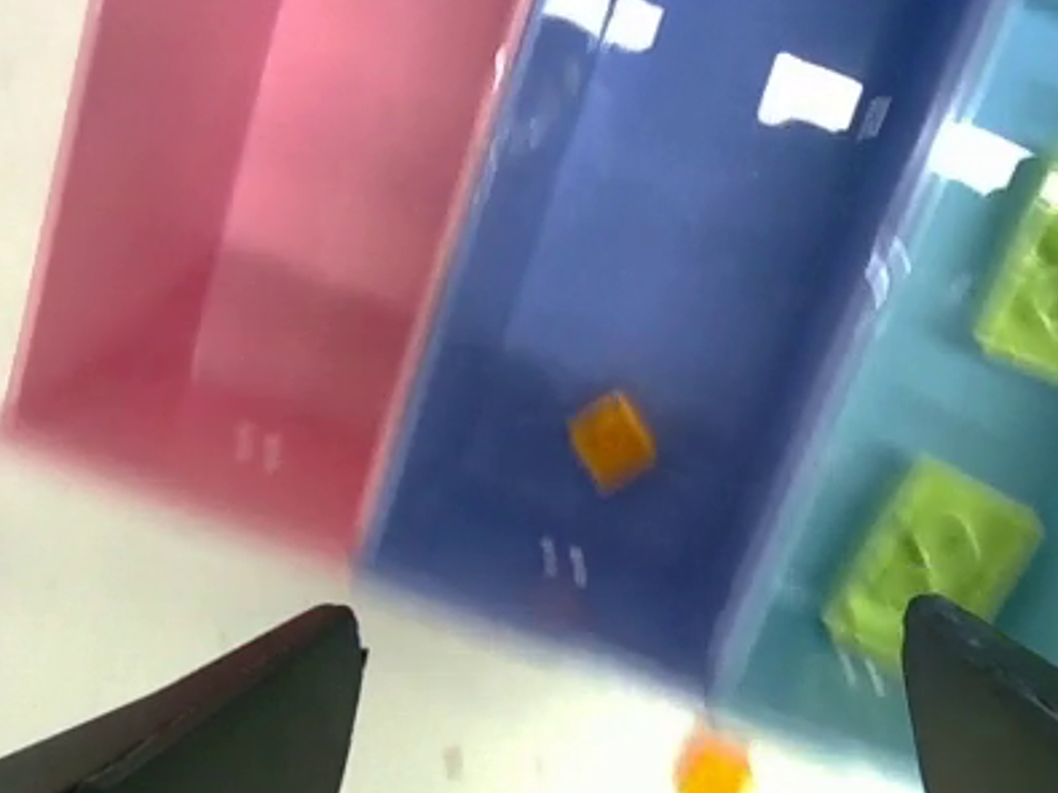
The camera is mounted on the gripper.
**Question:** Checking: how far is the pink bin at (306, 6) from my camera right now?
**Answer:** About 245mm from the camera.

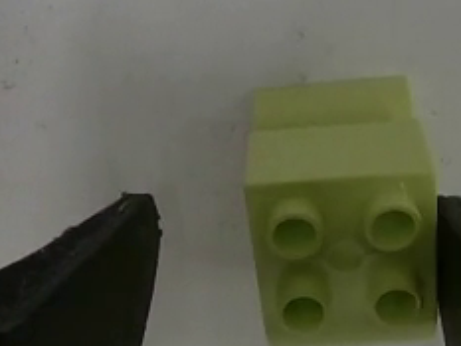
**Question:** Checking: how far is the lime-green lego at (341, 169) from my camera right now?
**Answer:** About 129mm from the camera.

